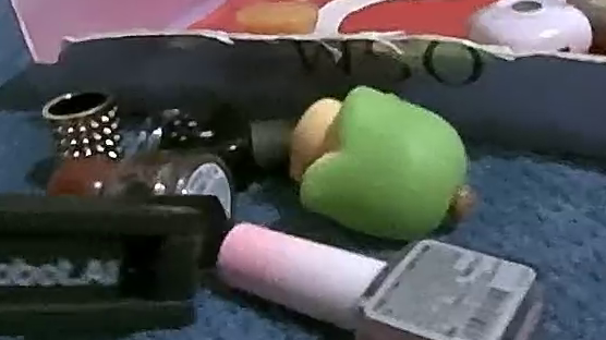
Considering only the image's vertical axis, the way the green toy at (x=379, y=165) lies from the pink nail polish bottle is up.
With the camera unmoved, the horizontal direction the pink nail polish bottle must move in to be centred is left.
